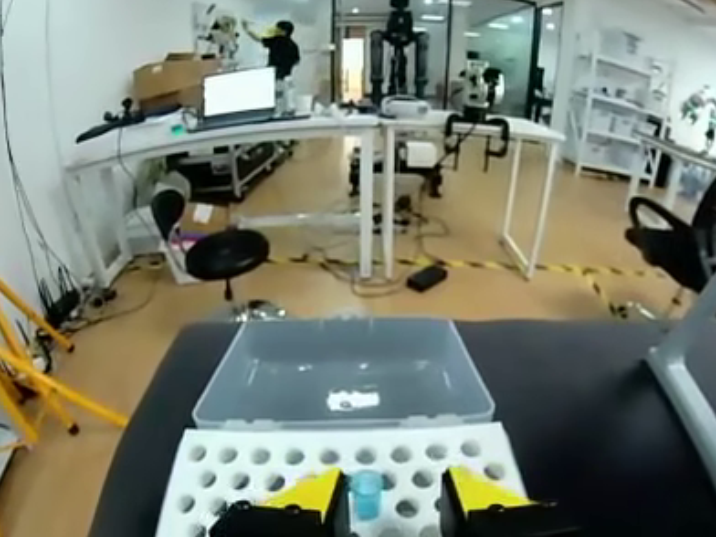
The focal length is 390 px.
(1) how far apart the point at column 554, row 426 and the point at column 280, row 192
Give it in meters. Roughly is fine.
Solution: 3.0
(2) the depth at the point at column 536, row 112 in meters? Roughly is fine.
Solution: 4.9
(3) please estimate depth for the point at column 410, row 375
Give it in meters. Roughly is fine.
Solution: 0.2
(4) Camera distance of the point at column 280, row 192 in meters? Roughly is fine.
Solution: 3.0
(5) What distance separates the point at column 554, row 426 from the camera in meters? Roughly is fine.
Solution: 0.2
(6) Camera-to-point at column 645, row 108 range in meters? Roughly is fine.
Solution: 3.4
